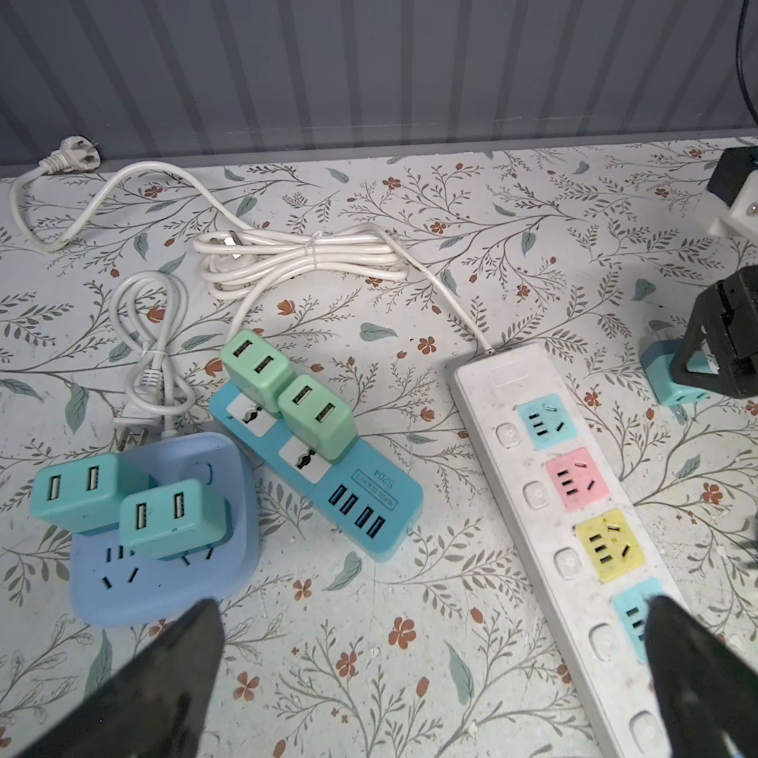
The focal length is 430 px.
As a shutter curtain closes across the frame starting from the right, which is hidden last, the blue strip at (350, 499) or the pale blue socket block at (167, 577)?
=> the pale blue socket block
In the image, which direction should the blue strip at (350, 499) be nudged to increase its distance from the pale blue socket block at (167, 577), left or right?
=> right
